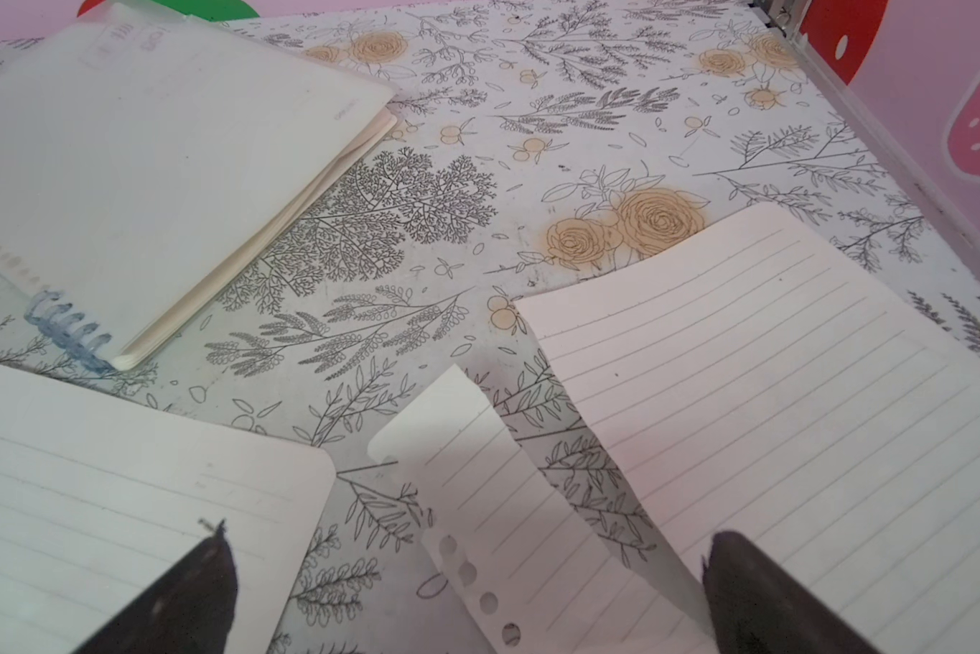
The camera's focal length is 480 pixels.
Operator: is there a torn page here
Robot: yep
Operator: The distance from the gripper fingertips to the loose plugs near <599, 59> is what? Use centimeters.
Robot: The camera can't see the loose plugs from here.
